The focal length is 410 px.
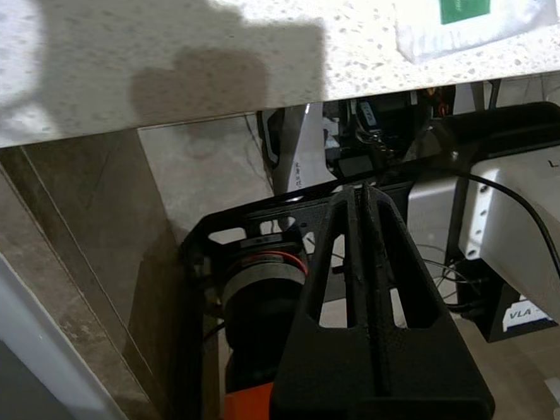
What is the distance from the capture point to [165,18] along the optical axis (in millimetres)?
222

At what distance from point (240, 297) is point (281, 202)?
0.098 metres

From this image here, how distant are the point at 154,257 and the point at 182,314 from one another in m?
0.248

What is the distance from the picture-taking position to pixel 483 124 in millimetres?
489

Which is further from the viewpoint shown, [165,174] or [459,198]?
[165,174]

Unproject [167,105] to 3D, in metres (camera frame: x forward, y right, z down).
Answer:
(0.249, -0.064, -0.060)

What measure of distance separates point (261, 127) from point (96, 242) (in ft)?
1.492

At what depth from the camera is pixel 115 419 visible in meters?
0.860

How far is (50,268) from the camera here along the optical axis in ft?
2.100

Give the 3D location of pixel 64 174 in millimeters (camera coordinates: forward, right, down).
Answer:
(703, -342, -57)

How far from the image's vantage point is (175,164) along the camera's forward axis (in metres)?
1.249

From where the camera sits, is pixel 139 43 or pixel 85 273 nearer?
pixel 139 43

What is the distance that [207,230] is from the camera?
0.407 meters

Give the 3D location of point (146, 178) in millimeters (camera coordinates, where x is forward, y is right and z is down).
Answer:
(1187, -363, -86)

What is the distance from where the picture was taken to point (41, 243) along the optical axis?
61.3 centimetres

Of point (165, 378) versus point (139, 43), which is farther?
point (165, 378)

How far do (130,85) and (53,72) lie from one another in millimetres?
37

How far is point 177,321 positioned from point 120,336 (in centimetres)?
41.5

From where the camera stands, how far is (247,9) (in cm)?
22.3

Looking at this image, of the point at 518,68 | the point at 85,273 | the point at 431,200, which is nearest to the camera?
the point at 518,68

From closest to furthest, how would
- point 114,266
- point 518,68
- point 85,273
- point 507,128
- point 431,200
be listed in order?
point 518,68 → point 431,200 → point 507,128 → point 85,273 → point 114,266

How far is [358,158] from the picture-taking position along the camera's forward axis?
1.015 m

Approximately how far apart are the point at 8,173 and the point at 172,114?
40.8 centimetres
